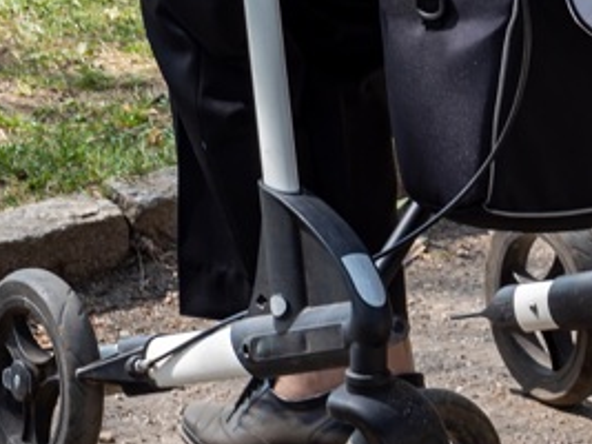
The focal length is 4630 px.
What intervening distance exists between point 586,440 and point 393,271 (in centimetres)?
140

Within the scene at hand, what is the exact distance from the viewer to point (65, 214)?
8291 millimetres

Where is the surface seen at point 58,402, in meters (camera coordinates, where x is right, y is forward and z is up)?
(-0.35, 6.86, -0.27)

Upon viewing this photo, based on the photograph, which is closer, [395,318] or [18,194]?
[395,318]

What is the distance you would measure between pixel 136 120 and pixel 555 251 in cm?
200

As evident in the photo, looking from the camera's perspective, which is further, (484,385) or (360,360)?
(484,385)

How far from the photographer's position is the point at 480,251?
28.6 ft

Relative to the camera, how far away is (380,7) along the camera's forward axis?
572 cm

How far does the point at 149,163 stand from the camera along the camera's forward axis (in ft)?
28.8

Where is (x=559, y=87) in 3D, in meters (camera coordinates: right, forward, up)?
(0.31, 5.40, 0.16)

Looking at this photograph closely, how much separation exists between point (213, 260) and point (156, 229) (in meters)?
1.82

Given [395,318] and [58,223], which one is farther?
[58,223]

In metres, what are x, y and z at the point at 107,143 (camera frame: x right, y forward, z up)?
(-0.37, 9.04, 0.15)

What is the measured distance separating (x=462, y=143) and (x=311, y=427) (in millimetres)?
1359

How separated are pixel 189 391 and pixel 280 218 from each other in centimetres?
187

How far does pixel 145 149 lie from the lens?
8.94 meters

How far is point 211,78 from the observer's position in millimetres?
6319

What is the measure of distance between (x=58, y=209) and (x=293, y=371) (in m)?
2.48

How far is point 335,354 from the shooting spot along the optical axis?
5717 mm

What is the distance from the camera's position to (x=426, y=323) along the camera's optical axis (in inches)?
322

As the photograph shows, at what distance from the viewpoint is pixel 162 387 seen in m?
6.50
